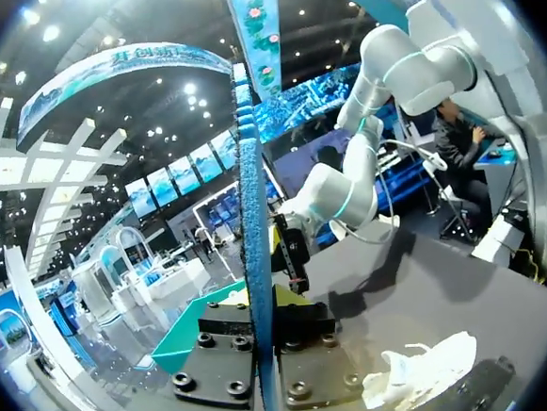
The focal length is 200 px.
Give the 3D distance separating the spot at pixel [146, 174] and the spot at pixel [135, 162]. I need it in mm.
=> Looks like 698 mm.
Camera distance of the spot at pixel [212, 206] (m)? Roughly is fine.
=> Maybe 6.23 m.
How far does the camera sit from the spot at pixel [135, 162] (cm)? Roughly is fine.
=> Looks like 533 cm.
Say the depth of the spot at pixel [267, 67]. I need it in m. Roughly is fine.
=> Maybe 4.29 m.
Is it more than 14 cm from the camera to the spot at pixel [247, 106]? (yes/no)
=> No
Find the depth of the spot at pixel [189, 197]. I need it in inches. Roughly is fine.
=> About 243 in.
